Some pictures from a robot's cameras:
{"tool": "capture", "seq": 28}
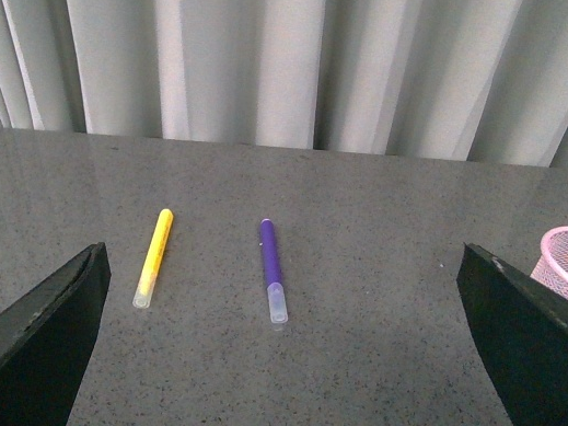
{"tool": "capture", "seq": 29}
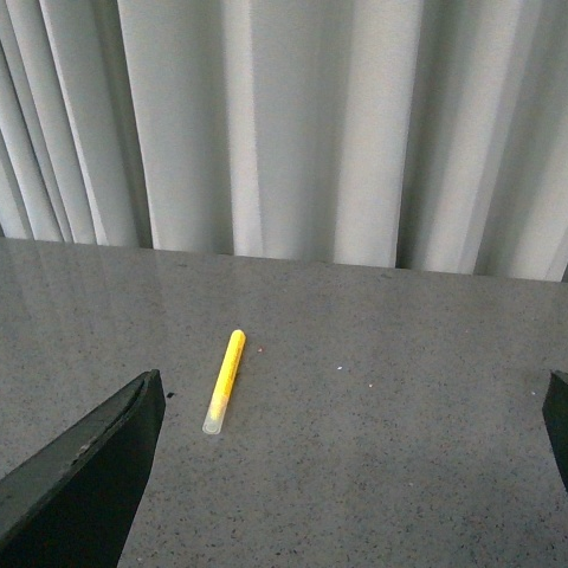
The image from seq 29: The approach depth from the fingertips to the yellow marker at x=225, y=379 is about 26.5 centimetres.
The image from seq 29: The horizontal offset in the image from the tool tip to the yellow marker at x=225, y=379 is 8.4 centimetres to the left.
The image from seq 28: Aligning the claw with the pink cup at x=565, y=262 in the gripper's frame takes 26.7 centimetres to the right and 18.1 centimetres down.
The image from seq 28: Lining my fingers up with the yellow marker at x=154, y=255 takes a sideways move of 9.3 centimetres to the left.
